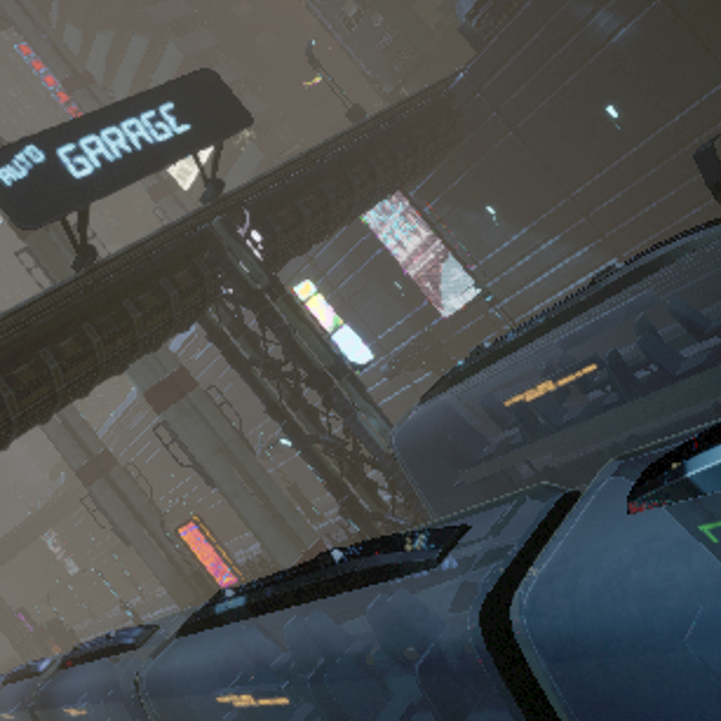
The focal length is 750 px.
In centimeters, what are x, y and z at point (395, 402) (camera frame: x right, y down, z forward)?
(149, 225, 3986)

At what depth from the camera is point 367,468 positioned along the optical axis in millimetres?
44003

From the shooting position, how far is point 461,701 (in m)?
7.22

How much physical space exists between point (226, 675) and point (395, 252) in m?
25.2

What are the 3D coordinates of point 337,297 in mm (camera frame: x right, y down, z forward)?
(-1455, -3125, 38539)

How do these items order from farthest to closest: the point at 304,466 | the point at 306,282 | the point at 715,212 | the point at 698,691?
the point at 304,466
the point at 715,212
the point at 306,282
the point at 698,691

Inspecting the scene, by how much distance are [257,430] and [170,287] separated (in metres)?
29.5

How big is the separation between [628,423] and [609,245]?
16548 millimetres

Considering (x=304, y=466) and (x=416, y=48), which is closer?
(x=416, y=48)

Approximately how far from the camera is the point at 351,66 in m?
61.8

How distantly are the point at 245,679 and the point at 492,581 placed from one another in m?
5.34

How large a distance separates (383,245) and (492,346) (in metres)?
21.3

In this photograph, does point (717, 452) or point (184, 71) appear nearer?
point (717, 452)

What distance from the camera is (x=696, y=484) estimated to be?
5092 millimetres

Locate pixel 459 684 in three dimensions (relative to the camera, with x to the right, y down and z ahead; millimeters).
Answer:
(869, 3059, 7267)

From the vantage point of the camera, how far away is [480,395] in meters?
36.3

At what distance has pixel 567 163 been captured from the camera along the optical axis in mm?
29517

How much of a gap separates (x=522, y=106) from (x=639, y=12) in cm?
445

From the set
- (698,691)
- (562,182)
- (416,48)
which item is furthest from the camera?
(416,48)

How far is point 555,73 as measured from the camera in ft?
91.9

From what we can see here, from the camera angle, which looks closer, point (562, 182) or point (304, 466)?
point (562, 182)

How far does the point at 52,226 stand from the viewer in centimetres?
2940

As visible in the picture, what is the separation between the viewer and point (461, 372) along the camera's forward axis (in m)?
14.6
